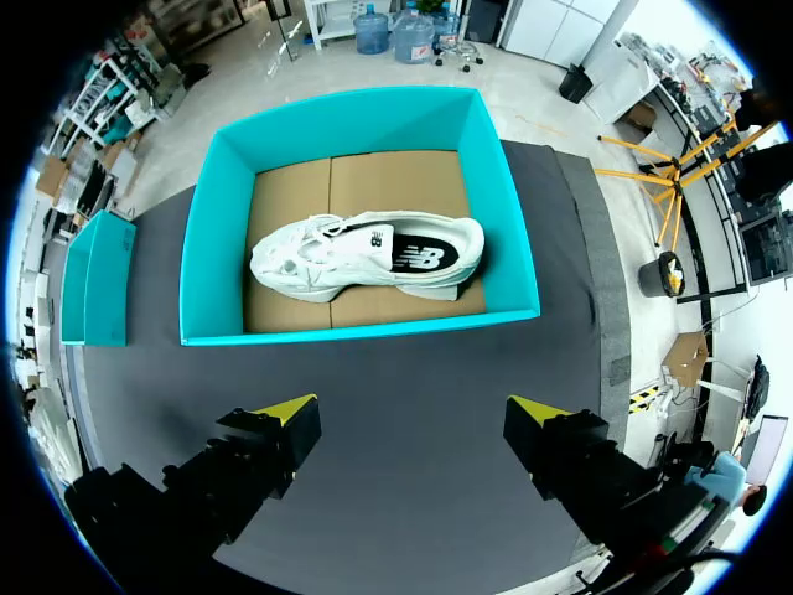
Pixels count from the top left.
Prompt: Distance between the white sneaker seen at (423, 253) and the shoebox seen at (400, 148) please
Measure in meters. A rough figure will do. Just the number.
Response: 0.21

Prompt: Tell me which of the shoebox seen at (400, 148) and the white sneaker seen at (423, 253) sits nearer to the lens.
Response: white sneaker

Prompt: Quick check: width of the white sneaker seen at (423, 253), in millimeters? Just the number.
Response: 76

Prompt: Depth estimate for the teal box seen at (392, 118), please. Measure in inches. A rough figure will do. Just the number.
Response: 12

